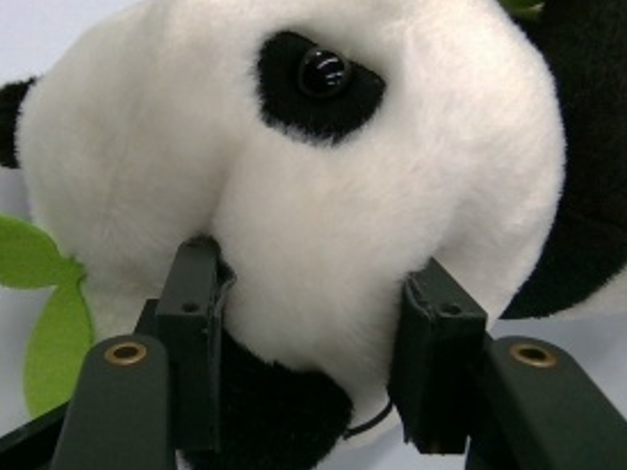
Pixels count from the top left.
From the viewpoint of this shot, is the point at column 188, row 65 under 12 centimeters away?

yes

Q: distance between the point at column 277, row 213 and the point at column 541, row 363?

4 centimeters

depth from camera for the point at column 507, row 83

8 centimeters

